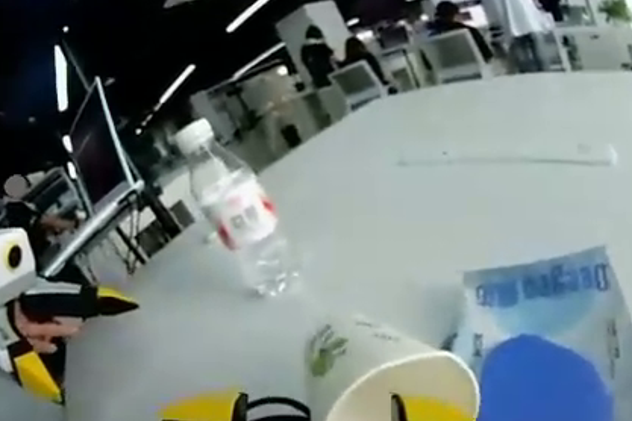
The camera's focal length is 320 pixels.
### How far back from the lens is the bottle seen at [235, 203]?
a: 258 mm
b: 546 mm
a

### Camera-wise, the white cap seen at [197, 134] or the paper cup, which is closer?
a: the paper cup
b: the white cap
a

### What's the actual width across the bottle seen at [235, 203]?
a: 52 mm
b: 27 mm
a

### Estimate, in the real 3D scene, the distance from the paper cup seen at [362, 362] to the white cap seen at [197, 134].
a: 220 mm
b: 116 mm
a

